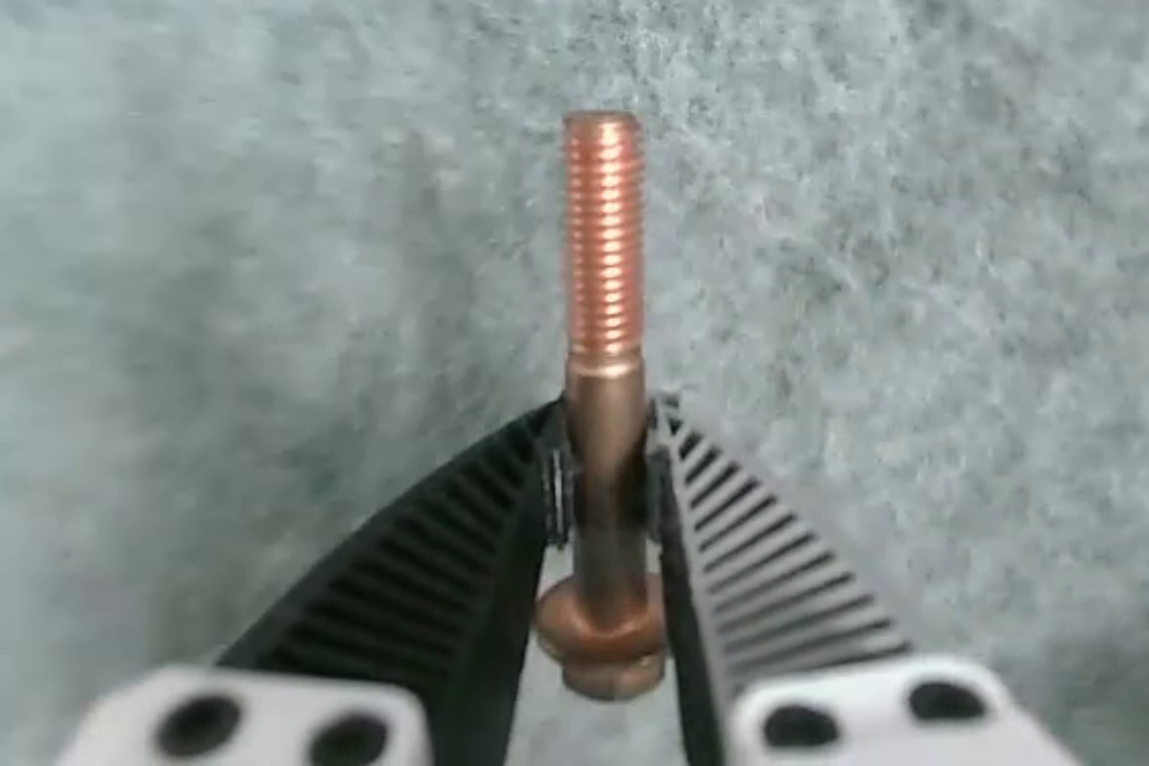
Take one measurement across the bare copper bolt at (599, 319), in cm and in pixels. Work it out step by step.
Actual size ≈ 7.9 cm
Endpoints: (599, 112), (599, 698)
Size in the image = 698 - 112 = 586 px
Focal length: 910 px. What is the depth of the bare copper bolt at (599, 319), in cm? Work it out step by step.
Distance from the camera = focal length * actual size / size in the image = 910 * 7.9 / 586 = 12.3 cm
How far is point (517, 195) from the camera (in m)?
0.178
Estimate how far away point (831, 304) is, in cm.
17.4
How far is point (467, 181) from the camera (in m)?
0.179
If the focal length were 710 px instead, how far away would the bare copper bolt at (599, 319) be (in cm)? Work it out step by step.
Distance from the camera = focal length * actual size / size in the image = 710 * 7.9 / 586 = 9.6 cm
